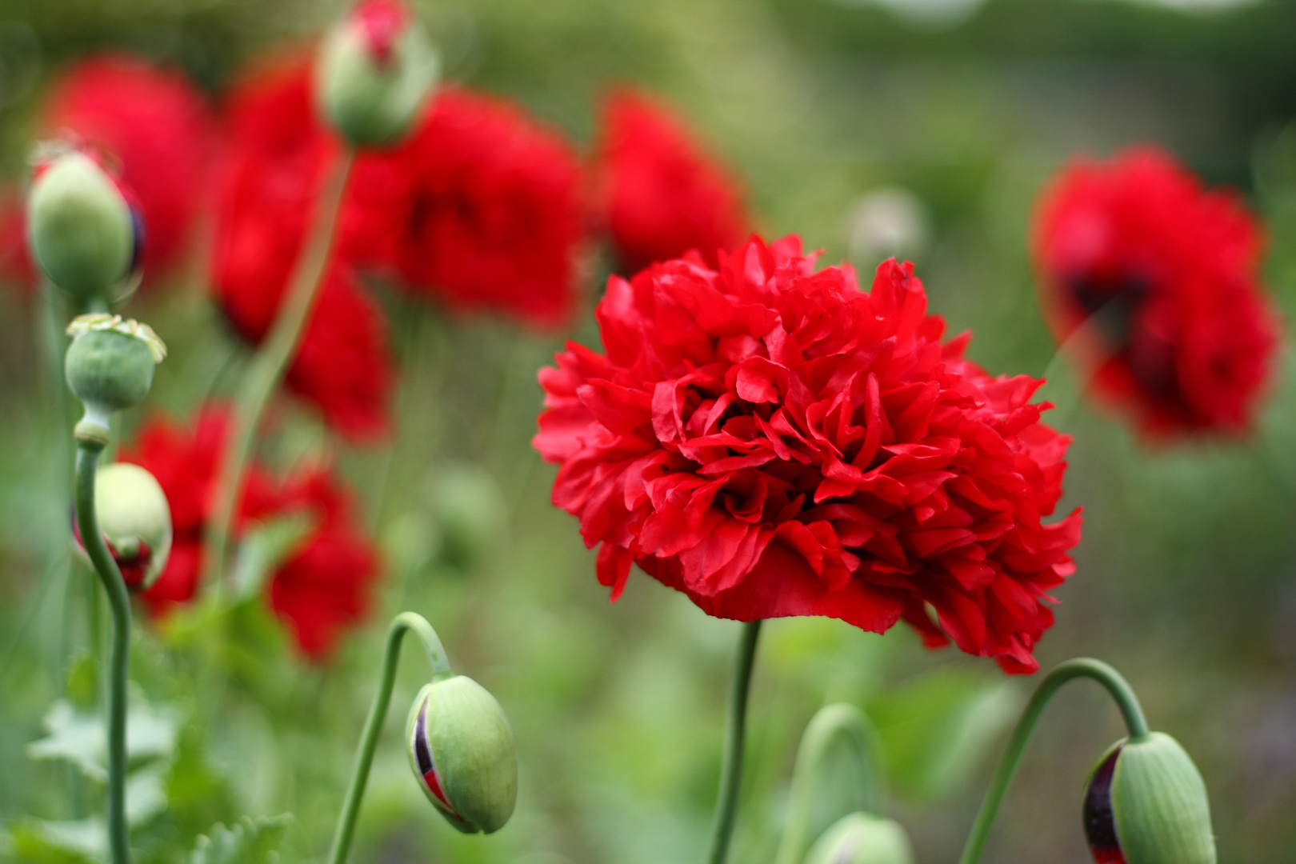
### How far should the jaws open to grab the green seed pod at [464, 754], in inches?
It measures about 0.7 inches.

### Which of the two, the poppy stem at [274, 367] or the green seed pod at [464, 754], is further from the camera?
It would be the poppy stem.

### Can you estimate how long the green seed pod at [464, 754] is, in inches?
1.1 inches.

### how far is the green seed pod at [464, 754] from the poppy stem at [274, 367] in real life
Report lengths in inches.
Best guess: 5.6 inches.

